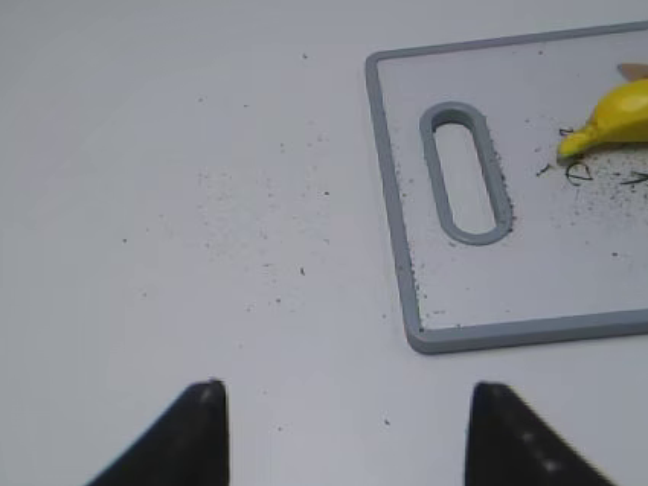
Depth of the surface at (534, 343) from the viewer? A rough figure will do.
37 cm
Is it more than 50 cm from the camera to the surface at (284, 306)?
No
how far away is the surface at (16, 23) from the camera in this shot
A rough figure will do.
57 cm
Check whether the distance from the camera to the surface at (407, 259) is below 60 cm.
Yes
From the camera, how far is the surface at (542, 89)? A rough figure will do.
47 cm
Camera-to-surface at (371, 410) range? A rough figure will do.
35 cm
